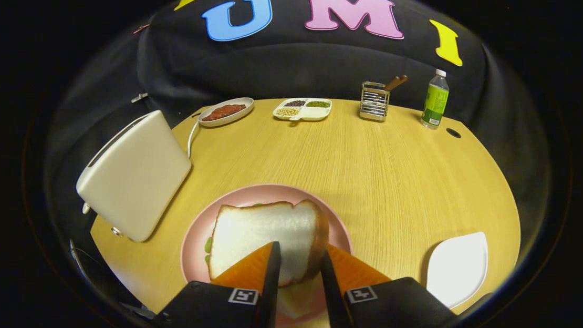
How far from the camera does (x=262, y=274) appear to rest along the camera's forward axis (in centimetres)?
8.8

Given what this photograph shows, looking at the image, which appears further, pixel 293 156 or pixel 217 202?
pixel 293 156

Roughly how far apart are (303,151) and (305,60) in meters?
0.435

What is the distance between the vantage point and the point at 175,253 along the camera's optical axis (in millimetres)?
173

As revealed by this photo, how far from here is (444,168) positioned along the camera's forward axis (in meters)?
0.245

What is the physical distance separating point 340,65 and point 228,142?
47.2 cm

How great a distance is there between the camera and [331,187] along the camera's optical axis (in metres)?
0.250

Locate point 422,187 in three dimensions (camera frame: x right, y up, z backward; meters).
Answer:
(0.216, -0.039, -0.222)

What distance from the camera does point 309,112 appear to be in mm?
442

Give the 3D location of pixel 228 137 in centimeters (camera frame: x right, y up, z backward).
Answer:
(-16.1, 7.8, -41.4)

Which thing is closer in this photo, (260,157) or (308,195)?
(308,195)

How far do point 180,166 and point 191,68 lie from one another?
66.1 centimetres

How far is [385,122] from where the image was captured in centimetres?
39.7

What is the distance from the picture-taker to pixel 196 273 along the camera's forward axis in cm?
13.7

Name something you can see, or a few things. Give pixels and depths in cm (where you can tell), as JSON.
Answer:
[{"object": "green bottle", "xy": [436, 99]}, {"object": "round wooden table", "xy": [379, 165], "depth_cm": 27.6}, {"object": "white toaster", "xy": [136, 174]}, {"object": "pink plate", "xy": [338, 224], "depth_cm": 16.7}, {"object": "wire utensil holder", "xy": [374, 101]}, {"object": "white leaf-shaped tray", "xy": [457, 268]}]

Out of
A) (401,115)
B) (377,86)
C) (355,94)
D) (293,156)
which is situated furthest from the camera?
(355,94)

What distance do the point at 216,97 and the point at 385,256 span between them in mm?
855

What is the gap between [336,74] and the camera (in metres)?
0.521
